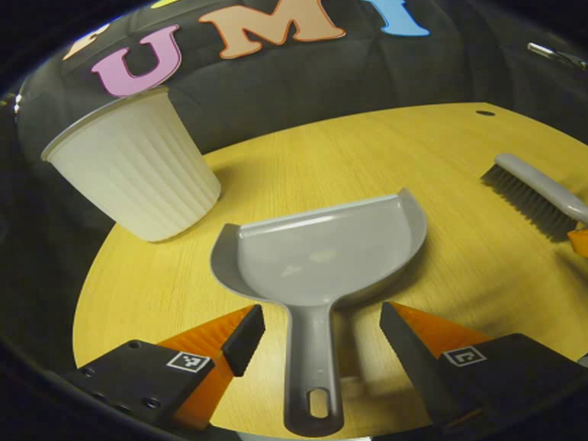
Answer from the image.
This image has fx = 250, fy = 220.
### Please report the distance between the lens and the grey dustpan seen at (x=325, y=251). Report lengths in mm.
224

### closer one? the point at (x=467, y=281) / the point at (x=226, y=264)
point at (x=467, y=281)

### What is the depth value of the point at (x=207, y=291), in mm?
229

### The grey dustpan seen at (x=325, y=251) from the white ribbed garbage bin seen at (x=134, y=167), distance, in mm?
238

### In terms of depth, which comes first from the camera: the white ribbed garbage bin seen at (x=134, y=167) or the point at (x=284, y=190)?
white ribbed garbage bin seen at (x=134, y=167)

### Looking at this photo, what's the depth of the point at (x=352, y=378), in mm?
127

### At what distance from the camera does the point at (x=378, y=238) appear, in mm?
214

